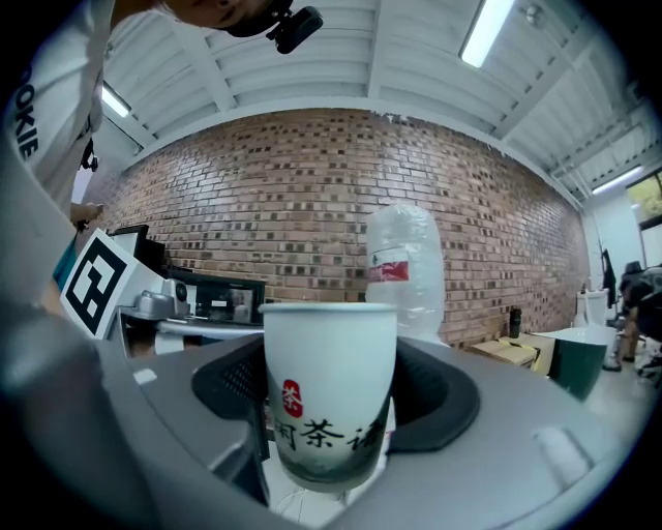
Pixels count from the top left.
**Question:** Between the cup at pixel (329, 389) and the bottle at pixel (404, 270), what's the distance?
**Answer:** roughly 0.404 m

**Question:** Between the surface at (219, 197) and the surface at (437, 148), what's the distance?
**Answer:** roughly 1.597 m

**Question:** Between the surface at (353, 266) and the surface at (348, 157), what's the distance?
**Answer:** roughly 0.686 m

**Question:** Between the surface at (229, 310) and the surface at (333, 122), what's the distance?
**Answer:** roughly 1.352 m

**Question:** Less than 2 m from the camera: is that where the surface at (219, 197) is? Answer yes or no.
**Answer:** yes

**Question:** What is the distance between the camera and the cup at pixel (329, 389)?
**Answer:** roughly 0.052 m

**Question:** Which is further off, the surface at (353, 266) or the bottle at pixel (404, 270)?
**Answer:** the surface at (353, 266)

